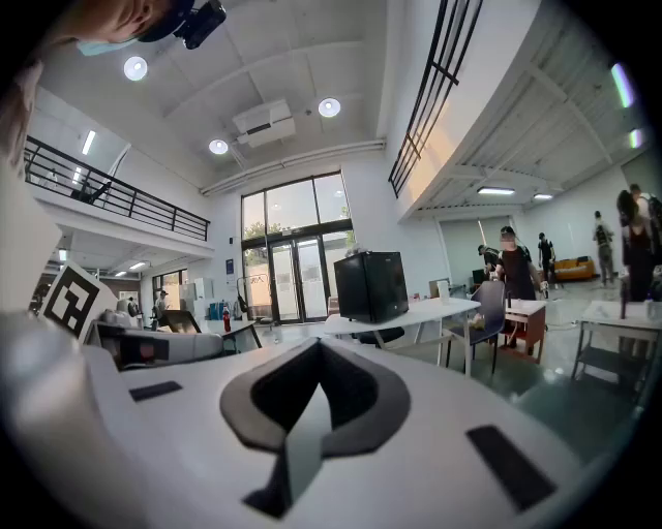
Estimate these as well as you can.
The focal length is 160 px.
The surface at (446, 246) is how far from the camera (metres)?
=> 3.728 m
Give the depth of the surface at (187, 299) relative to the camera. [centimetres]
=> 391.8 cm
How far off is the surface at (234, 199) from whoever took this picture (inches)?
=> 186.3 in
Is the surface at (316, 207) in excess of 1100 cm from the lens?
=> no
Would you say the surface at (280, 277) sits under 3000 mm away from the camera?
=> no
